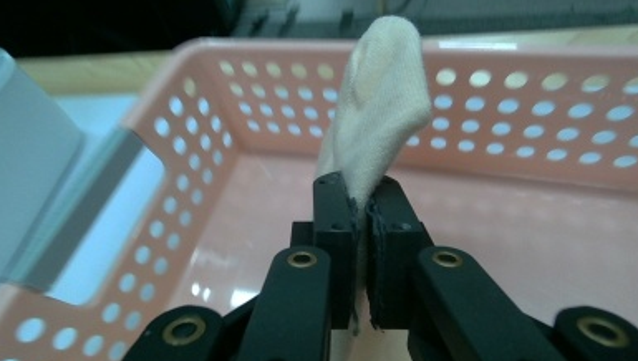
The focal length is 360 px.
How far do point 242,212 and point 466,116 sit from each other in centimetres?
14.3

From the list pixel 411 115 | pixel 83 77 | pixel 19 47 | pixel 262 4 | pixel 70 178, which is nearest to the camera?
pixel 411 115

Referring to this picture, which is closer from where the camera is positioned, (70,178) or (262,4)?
(70,178)

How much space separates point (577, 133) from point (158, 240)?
220mm

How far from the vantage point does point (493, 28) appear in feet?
4.232

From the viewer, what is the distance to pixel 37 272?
142 millimetres

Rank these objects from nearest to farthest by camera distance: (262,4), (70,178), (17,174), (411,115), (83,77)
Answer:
(411,115), (17,174), (70,178), (83,77), (262,4)

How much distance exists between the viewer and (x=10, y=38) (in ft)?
3.708

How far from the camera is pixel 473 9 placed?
4.503 ft

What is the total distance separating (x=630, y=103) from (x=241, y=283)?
0.206 meters

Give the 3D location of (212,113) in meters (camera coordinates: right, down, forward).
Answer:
(-0.065, -0.042, 0.224)

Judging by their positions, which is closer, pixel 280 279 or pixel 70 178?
pixel 280 279

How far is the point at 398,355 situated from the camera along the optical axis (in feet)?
0.546

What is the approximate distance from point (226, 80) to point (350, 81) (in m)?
0.120

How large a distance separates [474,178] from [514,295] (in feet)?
0.227

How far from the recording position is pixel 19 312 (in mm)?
137

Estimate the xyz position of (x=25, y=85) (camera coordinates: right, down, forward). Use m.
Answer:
(-0.206, -0.067, 0.255)

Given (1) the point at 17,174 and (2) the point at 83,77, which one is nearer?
(1) the point at 17,174

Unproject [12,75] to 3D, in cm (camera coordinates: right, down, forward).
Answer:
(-20.7, -7.1, 24.6)

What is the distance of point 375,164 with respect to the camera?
0.094 m

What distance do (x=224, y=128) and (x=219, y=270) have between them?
0.091 metres

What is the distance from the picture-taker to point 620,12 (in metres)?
1.218

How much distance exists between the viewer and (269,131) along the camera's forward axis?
0.791ft
